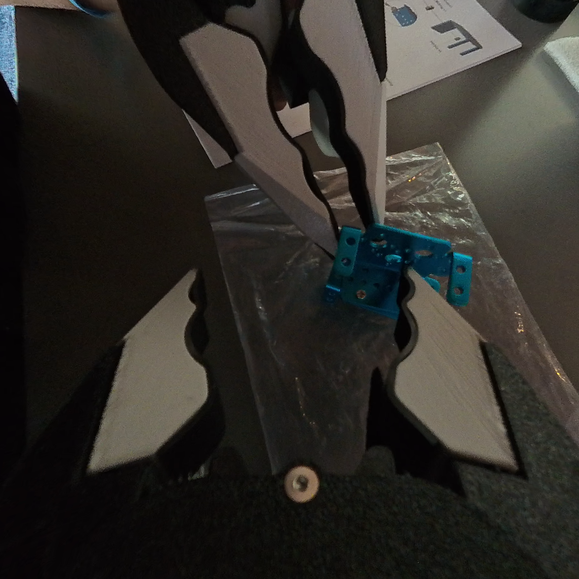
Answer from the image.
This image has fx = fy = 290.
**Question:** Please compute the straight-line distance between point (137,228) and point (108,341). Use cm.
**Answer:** approx. 7 cm

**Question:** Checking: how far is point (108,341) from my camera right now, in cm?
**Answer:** approx. 17 cm

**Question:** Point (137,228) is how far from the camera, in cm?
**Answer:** approx. 19 cm

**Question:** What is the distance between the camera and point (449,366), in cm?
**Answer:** approx. 8 cm

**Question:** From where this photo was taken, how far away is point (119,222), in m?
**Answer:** approx. 0.20 m

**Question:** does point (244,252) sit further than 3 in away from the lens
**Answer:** yep

